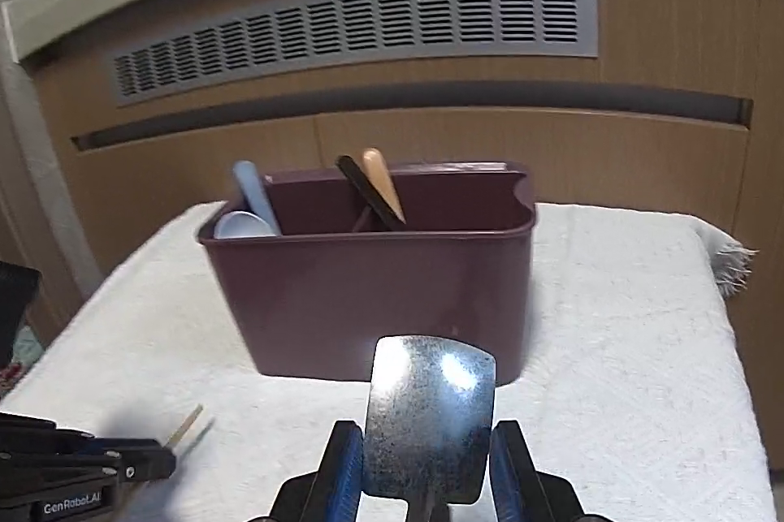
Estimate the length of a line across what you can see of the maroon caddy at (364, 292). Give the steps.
Actual size: about 11.6 cm
Endpoints: (361, 381), (368, 190)
Size in the image = sqrt((368 - 361)^2 + (381 - 190)^2) = 191 px
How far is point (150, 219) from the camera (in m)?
0.655
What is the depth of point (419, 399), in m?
0.133
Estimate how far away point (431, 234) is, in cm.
23.8
